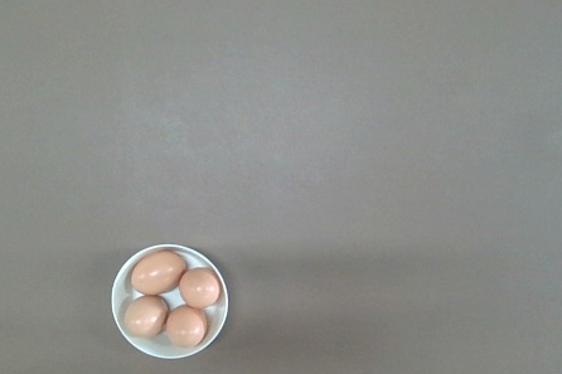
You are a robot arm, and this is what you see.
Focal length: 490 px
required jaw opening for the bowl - 11.9 cm
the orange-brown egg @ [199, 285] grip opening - 4.2 cm
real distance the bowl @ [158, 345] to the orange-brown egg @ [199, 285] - 8.0 cm
